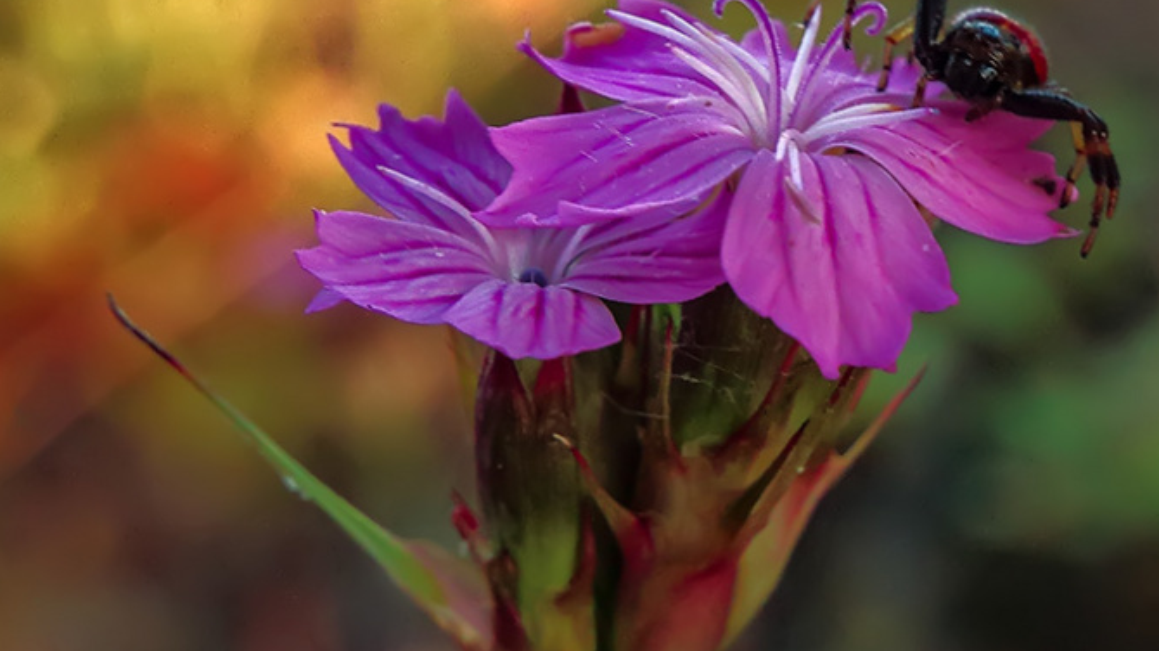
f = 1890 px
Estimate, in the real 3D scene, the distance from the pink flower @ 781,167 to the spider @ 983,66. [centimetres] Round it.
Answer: I get 1 cm.
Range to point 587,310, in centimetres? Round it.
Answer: 6 cm, roughly.
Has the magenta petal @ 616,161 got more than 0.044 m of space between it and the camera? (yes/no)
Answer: yes
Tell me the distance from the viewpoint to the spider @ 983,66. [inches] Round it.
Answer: 3 in.
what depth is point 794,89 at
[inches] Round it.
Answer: Estimated at 3 in.
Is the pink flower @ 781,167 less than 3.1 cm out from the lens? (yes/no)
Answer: no
